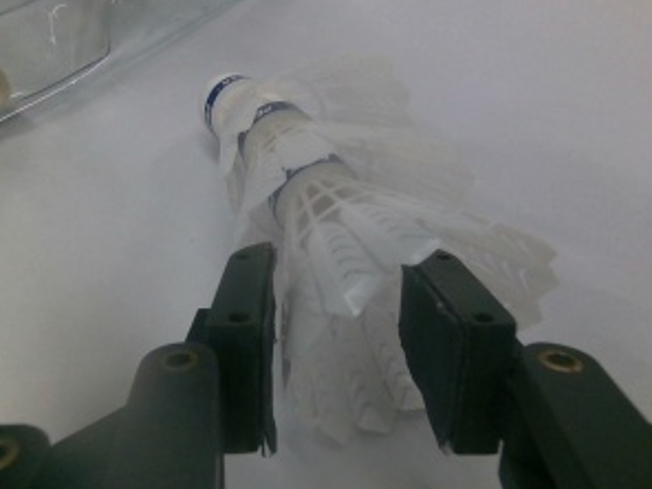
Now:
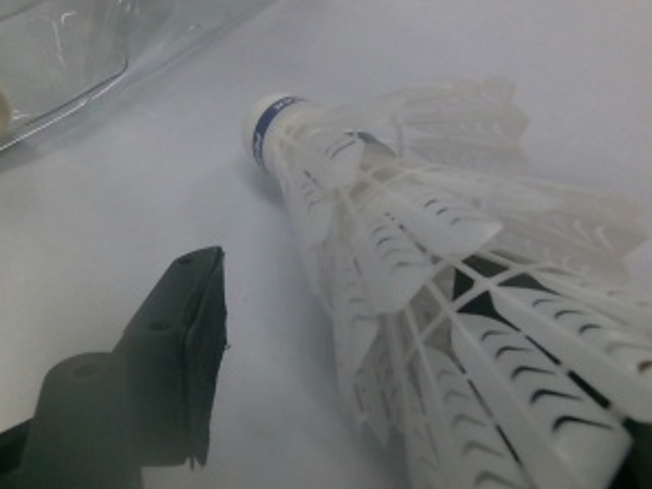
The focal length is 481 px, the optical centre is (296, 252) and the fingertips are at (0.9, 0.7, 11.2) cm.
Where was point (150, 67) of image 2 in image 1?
[132, 53]
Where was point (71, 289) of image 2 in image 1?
[54, 233]
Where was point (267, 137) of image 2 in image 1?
[215, 107]
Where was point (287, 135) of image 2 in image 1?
[230, 105]
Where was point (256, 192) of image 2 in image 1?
[209, 157]
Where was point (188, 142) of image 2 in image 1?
[157, 115]
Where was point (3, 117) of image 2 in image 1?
[4, 94]
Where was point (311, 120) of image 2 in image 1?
[249, 93]
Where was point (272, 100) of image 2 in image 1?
[221, 77]
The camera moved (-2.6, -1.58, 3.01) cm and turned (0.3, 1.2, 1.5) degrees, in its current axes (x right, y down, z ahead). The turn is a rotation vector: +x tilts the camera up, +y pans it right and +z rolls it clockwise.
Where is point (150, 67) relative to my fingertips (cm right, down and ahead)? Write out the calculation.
Match in image 1: (132, 53)
Lens distortion: small
Without the rotation = (132, 53) rotated by (-0.3, -1.2, -1.5) degrees = (116, 59)
Disparity in x = 116 - 150 = -34 px
Pixels from centre = 116 - 296 = -180 px
Depth = (focal length * move right - pixels from centre * move ahead) / disparity = (481 * (-2.6) - (-180) * 3.01) / (-34) = (-1250.6 - (-541.8)) / (-34) = -708.8 / (-34) = 20.8 cm
Right of the camera = (x - centre x) * depth / focal length = (150 - 296) * 20.8 / 481 = -6.3 cm
Down from the camera = (y - centre y) * depth / focal length = (67 - 252) * 20.8 / 481 = -8.0 cm
From the fingertips = (right, down, depth) - fingertips = (-6.3, -8.0, 20.8) - (0.9, 0.7, 11.2) = (-7.2, -8.7, 9.6) cm
Between the fingers? no
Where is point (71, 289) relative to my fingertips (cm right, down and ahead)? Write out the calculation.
Match in image 1: (54, 233)
Lens distortion: small
Without the rotation = (54, 233) rotated by (-0.3, -1.2, -1.5) degrees = (41, 242)
Disparity in y = 242 - 289 = -47 px
Pixels from centre = 242 - 252 = -10 px
Depth = (focal length * move down - pixels from centre * move ahead) / disparity = (481 * (-1.58) - (-10) * 3.01) / (-47) = (-759.98 - (-30.1)) / (-47) = -729.88 / (-47) = 15.5 cm
Right of the camera = (x - centre x) * depth / focal length = (71 - 296) * 15.5 / 481 = -7.3 cm
Down from the camera = (y - centre y) * depth / focal length = (289 - 252) * 15.5 / 481 = 1.2 cm
From the fingertips = (right, down, depth) - fingertips = (-7.3, 1.2, 15.5) - (0.9, 0.7, 11.2) = (-8.2, 0.5, 4.3) cm
Between the fingers? no
